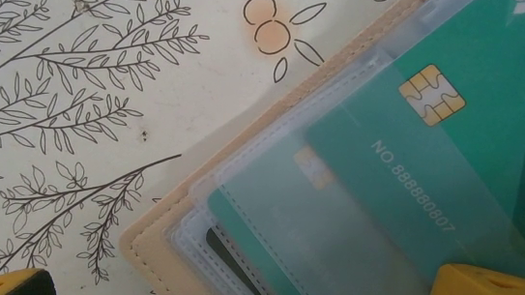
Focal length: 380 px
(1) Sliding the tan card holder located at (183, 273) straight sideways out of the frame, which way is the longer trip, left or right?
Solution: right
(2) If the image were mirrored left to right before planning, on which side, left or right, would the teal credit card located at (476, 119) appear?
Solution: left
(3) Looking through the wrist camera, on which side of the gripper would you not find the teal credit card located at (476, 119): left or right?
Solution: left
